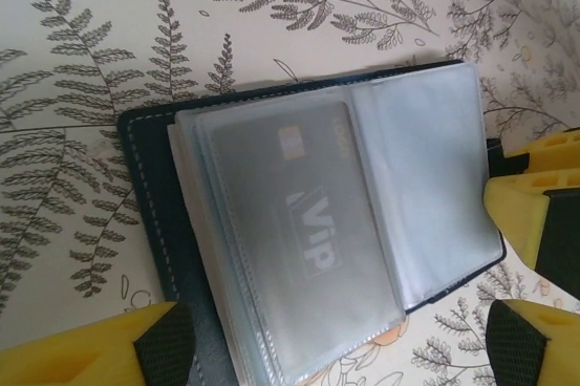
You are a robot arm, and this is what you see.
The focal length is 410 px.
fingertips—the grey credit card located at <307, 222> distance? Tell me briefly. About 0.052 m straight-line.
